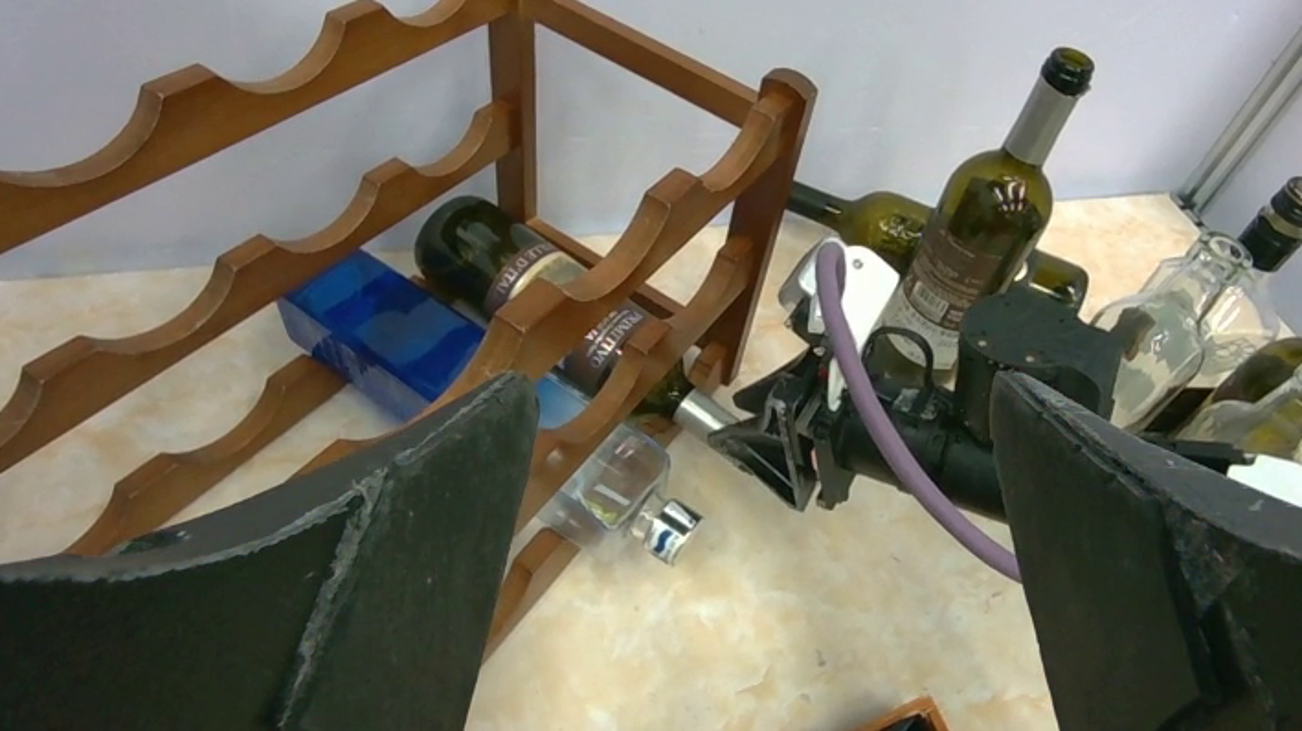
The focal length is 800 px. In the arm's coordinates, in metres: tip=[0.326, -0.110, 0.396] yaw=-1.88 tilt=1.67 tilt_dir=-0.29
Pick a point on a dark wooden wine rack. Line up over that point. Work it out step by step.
Dark wooden wine rack: at (199, 114)
Spot straight below the gripper: below the image
Offset right in the image ≈ -0.241 m
Offset up in the image ≈ 0.218 m
Image right, in the arm's axes = (cos(yaw), sin(yaw)) = (cos(-1.88), sin(-1.88)) = (-0.304, -0.953)
Image up, in the arm's axes = (-sin(yaw), cos(yaw)) = (0.953, -0.304)
Move = offset right · image right + offset up · image up = -0.241 · (-0.304, -0.953) + 0.218 · (0.953, -0.304) = (0.281, 0.163) m
New position = tip + move = (0.326, -0.110) + (0.281, 0.163) = (0.607, 0.053) m
Distance to move = √(0.281² + 0.163²) = 0.325 m
Lined up before moving (within 0.02 m)? 0.325 ≥ 0.02, so no
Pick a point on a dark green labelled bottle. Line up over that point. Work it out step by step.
Dark green labelled bottle: at (988, 221)
Spot straight below the gripper: below the image
Offset right in the image ≈ 0.188 m
Offset up in the image ≈ 0.322 m
Image right, in the arm's axes = (cos(yaw), sin(yaw)) = (cos(-1.88), sin(-1.88)) = (-0.304, -0.953)
Image up, in the arm's axes = (-sin(yaw), cos(yaw)) = (0.953, -0.304)
Move = offset right · image right + offset up · image up = 0.188 · (-0.304, -0.953) + 0.322 · (0.953, -0.304) = (0.250, -0.277) m
New position = tip + move = (0.326, -0.110) + (0.250, -0.277) = (0.576, -0.387) m
Distance to move = √(0.250² + (-0.277)²) = 0.373 m
Lined up before moving (within 0.02 m)? 0.373 ≥ 0.02, so no
